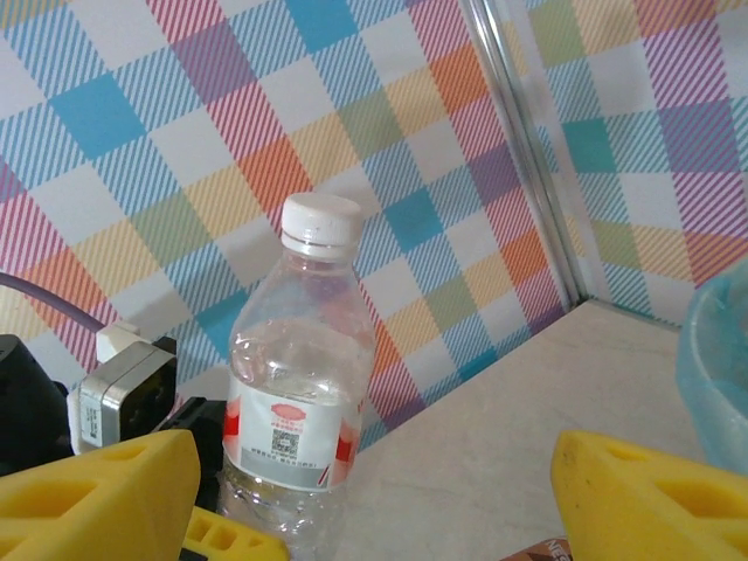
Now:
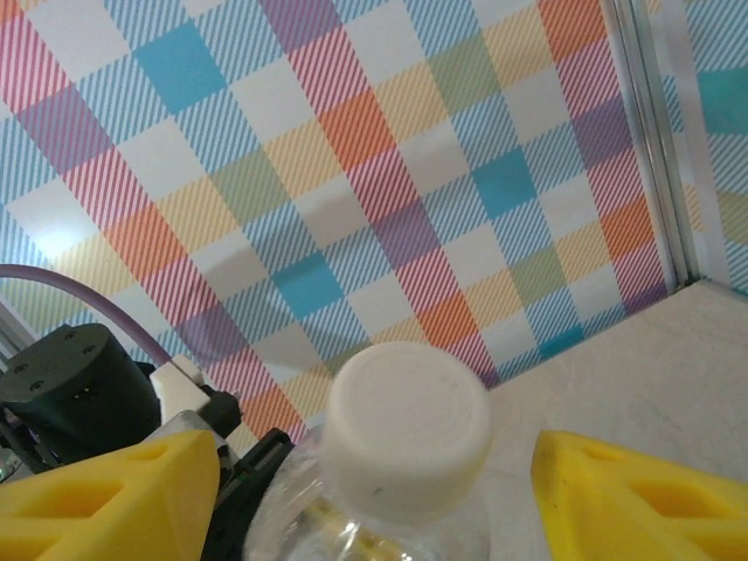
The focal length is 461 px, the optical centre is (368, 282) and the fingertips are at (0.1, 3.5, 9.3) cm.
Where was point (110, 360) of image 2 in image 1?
[18, 362]
